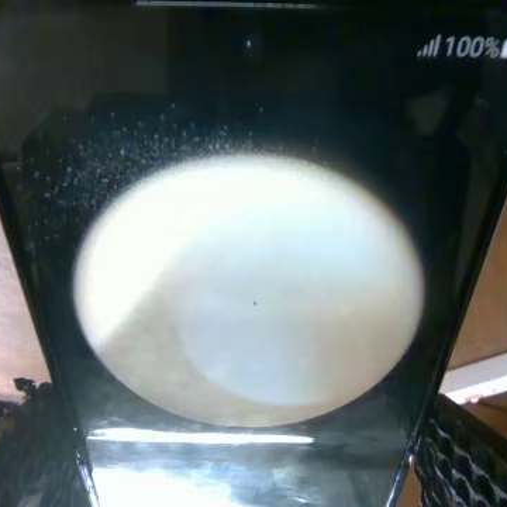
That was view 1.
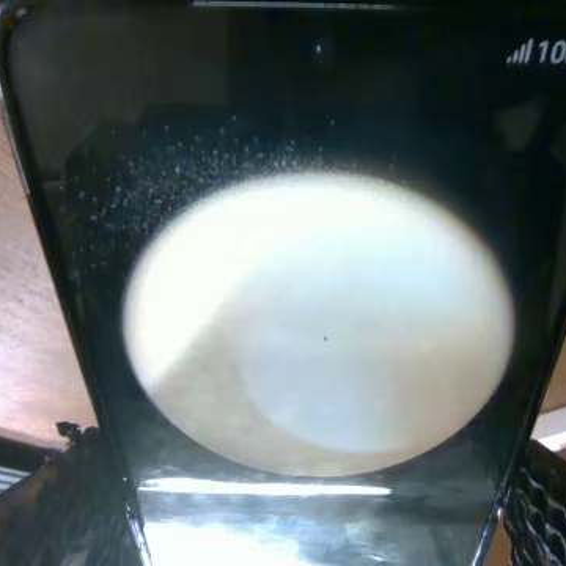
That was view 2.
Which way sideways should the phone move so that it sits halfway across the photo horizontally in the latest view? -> Left.
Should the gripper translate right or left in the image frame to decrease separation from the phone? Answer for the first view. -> Right.
